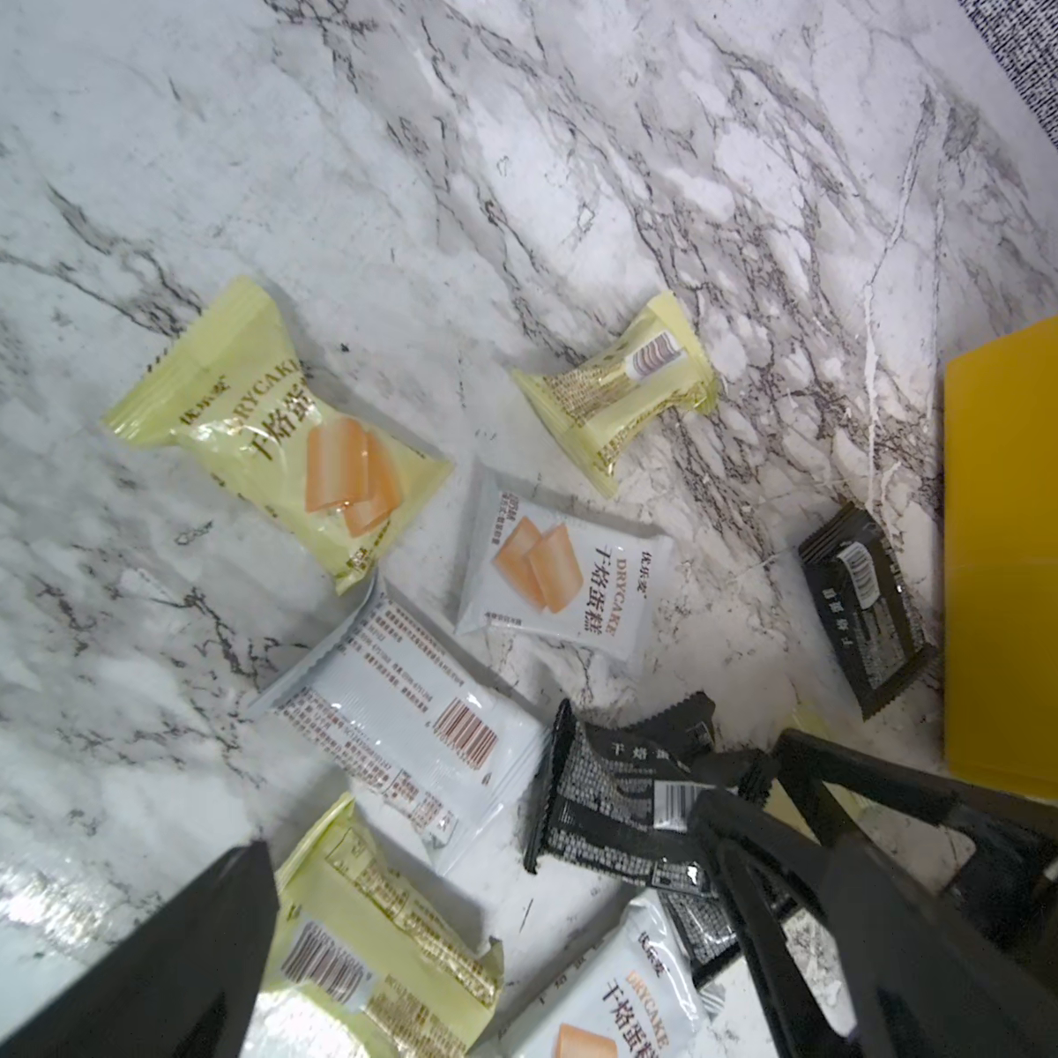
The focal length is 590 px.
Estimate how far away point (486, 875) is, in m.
0.200
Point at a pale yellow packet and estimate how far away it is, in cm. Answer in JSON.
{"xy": [227, 402], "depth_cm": 15.5}
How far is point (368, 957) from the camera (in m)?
0.160
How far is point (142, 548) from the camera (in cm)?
16.8
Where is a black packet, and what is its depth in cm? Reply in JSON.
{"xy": [868, 611], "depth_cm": 25.6}
